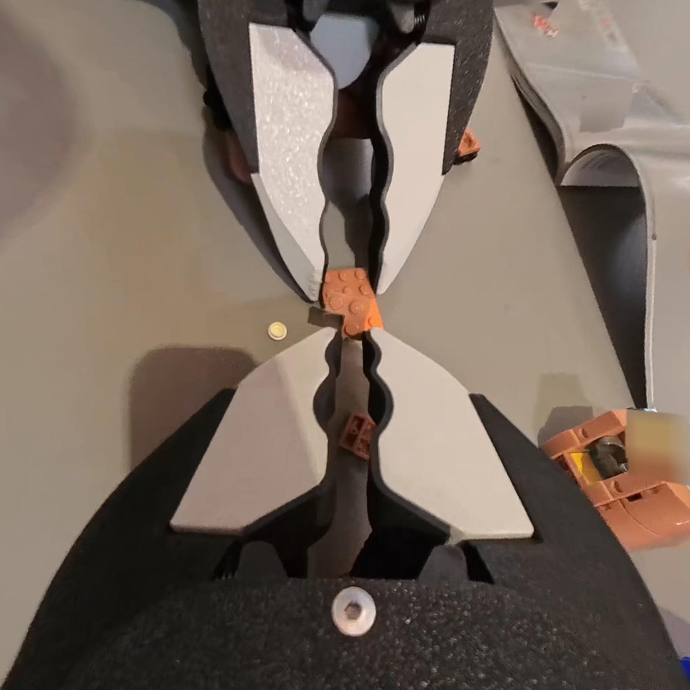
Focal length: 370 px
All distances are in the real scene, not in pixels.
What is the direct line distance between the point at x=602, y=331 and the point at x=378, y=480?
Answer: 19.8 centimeters
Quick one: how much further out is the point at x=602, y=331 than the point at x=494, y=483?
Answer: 13.5 centimeters
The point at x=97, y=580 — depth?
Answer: 5.6 centimeters
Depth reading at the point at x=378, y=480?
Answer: 7.2 centimeters
